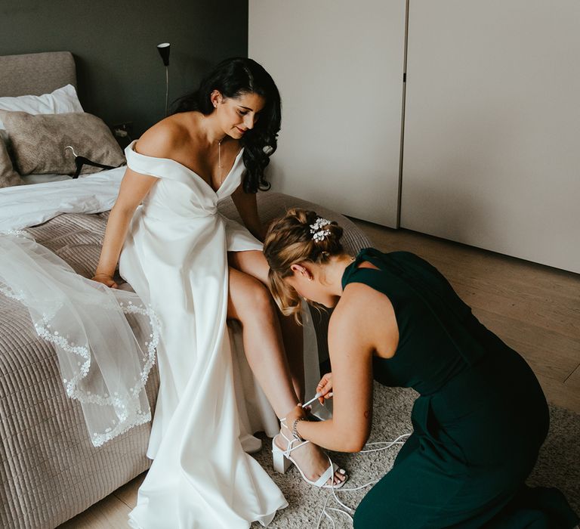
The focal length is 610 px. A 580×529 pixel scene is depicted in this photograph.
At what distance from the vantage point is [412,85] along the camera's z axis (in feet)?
11.4

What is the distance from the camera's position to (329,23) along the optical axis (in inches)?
148

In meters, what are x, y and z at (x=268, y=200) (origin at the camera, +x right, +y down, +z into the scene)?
(-0.09, -0.26, 2.51)

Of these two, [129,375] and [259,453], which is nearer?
[129,375]

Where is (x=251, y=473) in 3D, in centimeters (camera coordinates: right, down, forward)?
(-11, 59, 172)

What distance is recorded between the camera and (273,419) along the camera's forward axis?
194 centimetres

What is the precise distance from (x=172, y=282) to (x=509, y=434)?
973 millimetres

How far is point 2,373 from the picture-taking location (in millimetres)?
1411

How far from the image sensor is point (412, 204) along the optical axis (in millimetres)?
3689

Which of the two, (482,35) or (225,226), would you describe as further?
(482,35)

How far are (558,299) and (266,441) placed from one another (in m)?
1.70

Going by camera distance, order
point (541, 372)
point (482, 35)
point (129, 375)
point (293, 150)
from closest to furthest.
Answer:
point (129, 375) → point (541, 372) → point (482, 35) → point (293, 150)

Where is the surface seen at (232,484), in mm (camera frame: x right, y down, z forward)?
(-157, 606, 1672)

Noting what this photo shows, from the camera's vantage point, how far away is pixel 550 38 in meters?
2.88

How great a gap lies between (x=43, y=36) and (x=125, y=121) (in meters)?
0.70

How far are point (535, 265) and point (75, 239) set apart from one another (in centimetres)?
238

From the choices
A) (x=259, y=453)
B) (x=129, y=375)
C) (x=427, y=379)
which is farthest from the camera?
(x=259, y=453)

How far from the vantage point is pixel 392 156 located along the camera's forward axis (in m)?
3.69

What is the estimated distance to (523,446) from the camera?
130cm

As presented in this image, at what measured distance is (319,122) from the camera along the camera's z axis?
402 centimetres

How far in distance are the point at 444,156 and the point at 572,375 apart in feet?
5.07

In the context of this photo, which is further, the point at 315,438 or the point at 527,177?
the point at 527,177

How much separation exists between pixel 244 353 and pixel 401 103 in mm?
2193
